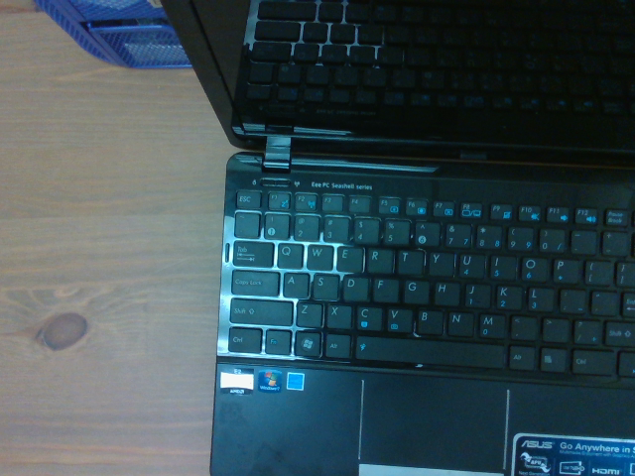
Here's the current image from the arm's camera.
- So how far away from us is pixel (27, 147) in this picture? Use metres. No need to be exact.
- 0.40 metres.
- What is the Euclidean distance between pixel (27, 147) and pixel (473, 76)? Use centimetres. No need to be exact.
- 29 centimetres.
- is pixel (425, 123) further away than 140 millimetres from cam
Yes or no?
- Yes.
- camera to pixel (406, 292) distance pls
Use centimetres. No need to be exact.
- 34 centimetres.
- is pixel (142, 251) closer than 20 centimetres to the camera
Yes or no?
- No.
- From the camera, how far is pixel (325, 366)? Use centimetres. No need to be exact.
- 34 centimetres.
